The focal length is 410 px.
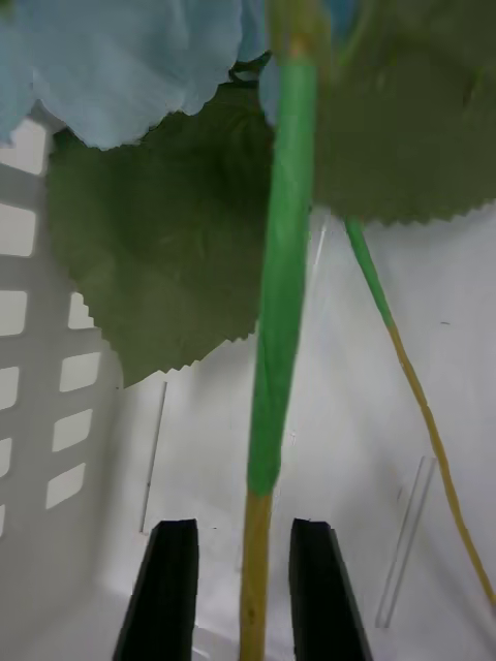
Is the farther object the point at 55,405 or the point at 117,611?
the point at 117,611

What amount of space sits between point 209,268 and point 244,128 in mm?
50

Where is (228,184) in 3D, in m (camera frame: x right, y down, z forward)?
(-0.006, -0.052, 0.143)

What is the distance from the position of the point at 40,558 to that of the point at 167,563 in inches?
4.43

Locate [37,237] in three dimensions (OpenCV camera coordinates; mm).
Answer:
(-66, -30, 128)

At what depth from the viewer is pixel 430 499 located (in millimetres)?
149

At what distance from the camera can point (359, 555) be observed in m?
0.158

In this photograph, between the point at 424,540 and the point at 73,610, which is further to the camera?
the point at 73,610

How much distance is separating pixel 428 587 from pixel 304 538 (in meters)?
0.092

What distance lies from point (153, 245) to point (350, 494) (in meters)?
0.120

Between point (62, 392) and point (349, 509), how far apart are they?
0.120 metres

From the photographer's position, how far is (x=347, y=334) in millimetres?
153

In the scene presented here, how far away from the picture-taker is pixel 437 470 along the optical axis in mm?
148

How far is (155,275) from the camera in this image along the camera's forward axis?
0.140 m

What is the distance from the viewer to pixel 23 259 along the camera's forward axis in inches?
4.95

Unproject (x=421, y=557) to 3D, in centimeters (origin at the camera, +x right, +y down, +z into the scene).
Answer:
(6.6, 8.6, 15.2)

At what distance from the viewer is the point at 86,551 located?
19.0cm

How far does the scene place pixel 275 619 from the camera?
170 mm

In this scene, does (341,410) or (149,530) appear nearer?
(341,410)

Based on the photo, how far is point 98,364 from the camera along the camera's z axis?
169 mm

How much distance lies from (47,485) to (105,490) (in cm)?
3.4
